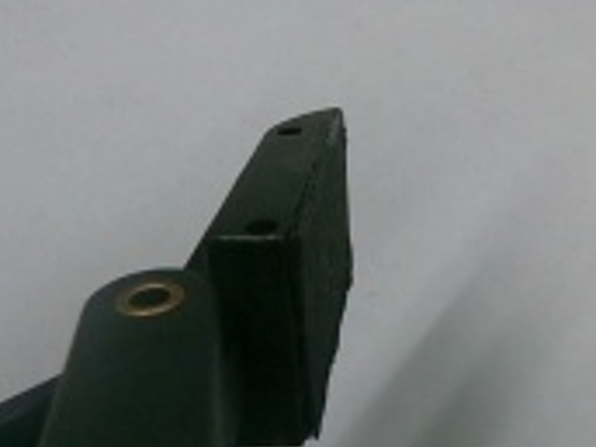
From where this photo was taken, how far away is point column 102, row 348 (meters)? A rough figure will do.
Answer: 0.07 m
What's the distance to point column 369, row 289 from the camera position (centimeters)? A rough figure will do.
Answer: 14 cm
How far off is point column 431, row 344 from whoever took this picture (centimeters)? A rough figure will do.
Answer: 13 cm
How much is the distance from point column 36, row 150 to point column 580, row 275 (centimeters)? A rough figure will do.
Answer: 11 cm
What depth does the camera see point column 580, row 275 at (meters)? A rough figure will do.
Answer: 0.14 m
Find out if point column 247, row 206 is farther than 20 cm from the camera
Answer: no
